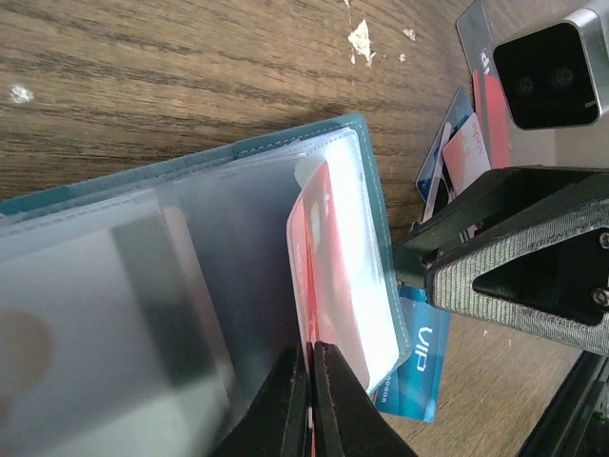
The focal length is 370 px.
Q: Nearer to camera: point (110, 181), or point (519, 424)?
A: point (110, 181)
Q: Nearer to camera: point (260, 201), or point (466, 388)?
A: point (260, 201)
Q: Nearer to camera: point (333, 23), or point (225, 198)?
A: point (225, 198)
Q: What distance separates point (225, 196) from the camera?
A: about 9.4 centimeters
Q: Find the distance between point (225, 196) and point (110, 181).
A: about 2.6 centimeters
